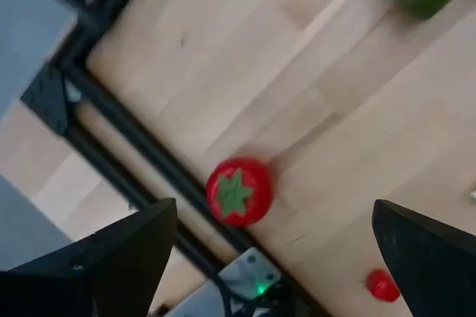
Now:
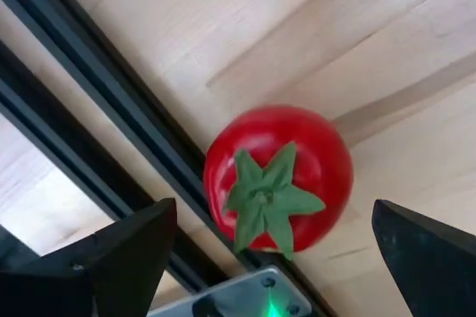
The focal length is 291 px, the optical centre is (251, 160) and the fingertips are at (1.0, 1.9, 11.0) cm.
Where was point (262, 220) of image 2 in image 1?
[232, 204]
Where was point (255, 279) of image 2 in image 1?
[244, 258]
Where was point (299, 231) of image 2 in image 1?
[248, 207]
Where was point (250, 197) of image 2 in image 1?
[226, 194]
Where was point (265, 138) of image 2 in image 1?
[230, 169]
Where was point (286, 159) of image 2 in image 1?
[238, 175]
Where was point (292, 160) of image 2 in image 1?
[240, 175]
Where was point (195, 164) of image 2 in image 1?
[202, 191]
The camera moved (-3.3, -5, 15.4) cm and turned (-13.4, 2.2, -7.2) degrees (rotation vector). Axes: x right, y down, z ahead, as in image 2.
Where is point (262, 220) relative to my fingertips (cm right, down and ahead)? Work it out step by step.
Same point in image 1: (232, 204)
Lens distortion: small
With the camera's turn undone = (232, 204) rotated by (13.4, -2.2, 7.2) degrees = (220, 132)
Disparity in y = 132 - 220 = -88 px
Pixels from centre = 132 - 160 = -28 px
Depth = (focal length * move down - pixels from centre * move ahead) / disparity = (291 * (-5) - (-28) * 15.4) / (-88) = (-1455 - (-431.2)) / (-88) = -1023.8 / (-88) = 11.6 cm
Right of the camera = (x - centre x) * depth / focal length = (262 - 251) * 11.6 / 291 = 0.4 cm
Down from the camera = (y - centre y) * depth / focal length = (220 - 160) * 11.6 / 291 = 2.4 cm
From the fingertips = (right, down, depth) - fingertips = (0.4, 2.4, 11.6) - (1.0, 1.9, 11.0) = (-0.6, 0.5, 0.6) cm
Is that point where the fingertips would close? maybe
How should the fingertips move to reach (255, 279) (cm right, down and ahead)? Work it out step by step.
Same point in image 1: (244, 258)
Lens distortion: small
With the camera's turn undone = (244, 258) rotated by (13.4, -2.2, 7.2) degrees = (226, 185)
Disparity in y = 185 - 279 = -94 px
Pixels from centre = 185 - 160 = 25 px
Depth = (focal length * move down - pixels from centre * move ahead) / disparity = (291 * (-5) - 25 * 15.4) / (-94) = (-1455 - 385) / (-94) = -1840 / (-94) = 19.6 cm
Right of the camera = (x - centre x) * depth / focal length = (255 - 251) * 19.6 / 291 = 0.3 cm
Down from the camera = (y - centre y) * depth / focal length = (279 - 160) * 19.6 / 291 = 8.0 cm
From the fingertips = (right, down, depth) - fingertips = (0.3, 8.0, 19.6) - (1.0, 1.9, 11.0) = (-0.7, 6.1, 8.6) cm
Is that point where the fingertips would close? no
